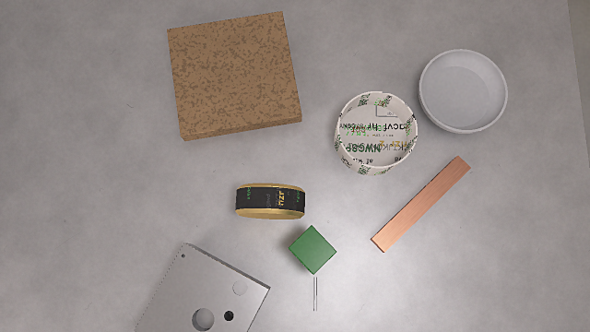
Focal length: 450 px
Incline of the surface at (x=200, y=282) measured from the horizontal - 0 deg
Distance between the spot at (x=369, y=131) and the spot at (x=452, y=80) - 14.2 cm
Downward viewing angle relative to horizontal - 78 deg
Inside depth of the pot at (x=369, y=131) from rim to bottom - 4.4 cm
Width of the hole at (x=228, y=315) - 1.2 cm
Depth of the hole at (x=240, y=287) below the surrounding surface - 0.4 cm
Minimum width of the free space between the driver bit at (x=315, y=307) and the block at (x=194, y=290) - 5.5 cm
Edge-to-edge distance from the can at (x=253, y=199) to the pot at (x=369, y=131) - 7.1 cm
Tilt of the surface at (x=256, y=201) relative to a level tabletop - 19 deg
